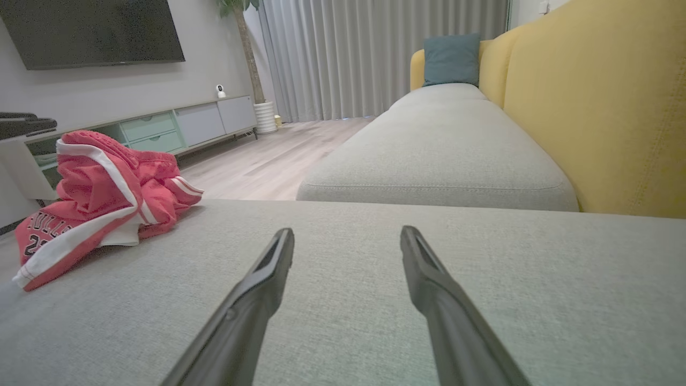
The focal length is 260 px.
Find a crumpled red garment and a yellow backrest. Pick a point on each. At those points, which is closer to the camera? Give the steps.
Crumpled red garment: pixel (102, 182), depth ≈ 30.2 cm
Yellow backrest: pixel (600, 106), depth ≈ 42.4 cm
Comparison: 30.2 < 42.4
Closer to the camera: crumpled red garment
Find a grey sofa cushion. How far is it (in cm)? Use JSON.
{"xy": [482, 279], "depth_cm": 20.2}
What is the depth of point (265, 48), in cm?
358.0
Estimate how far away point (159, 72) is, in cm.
232.5
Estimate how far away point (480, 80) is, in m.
2.080
